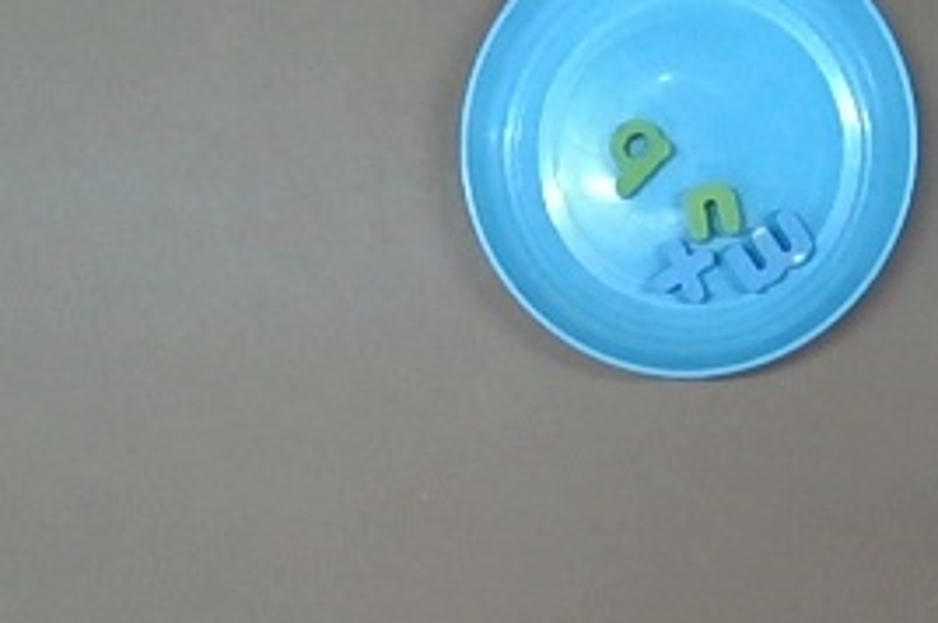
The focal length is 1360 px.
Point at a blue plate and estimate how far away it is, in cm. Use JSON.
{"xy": [687, 138], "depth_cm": 60.8}
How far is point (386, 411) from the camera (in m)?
0.636
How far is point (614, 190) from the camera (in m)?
0.611
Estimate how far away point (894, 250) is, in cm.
61.9
